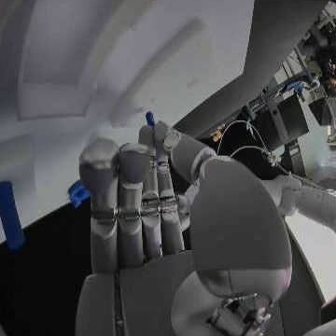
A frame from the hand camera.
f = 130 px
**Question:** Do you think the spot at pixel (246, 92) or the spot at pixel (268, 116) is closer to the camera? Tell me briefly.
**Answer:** The spot at pixel (246, 92) is the nearer one.

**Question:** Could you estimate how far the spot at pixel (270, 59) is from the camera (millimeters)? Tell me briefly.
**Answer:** I'd estimate 149 mm.

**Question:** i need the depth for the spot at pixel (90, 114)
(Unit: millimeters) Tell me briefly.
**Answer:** About 93 mm from the camera.

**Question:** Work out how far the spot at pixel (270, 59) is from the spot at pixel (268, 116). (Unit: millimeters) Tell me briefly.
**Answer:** Estimated: 975 mm.

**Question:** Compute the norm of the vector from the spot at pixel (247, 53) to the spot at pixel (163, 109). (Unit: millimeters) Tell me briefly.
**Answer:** I get 132 mm.

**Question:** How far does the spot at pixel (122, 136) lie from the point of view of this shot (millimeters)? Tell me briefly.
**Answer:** Around 164 mm.

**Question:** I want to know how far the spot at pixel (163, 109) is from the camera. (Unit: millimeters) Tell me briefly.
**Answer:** 166 mm.

